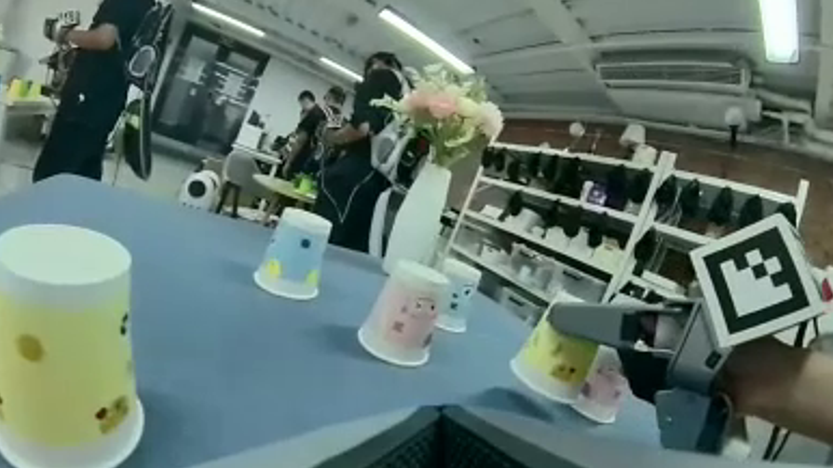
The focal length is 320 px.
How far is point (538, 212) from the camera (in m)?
3.10
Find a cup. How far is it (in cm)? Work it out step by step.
Pixel: (288, 270)
Endpoints: (269, 245), (320, 262)
Size in pixels = √((320 - 269)² + (262 - 245)²) = 54 px
Real size ≈ 5.7 cm
Depth = focal length · real size / size in pixels = 320 · 5.7 / 54 = 33.8 cm
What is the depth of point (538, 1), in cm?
215.4
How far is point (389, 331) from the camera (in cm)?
28.7
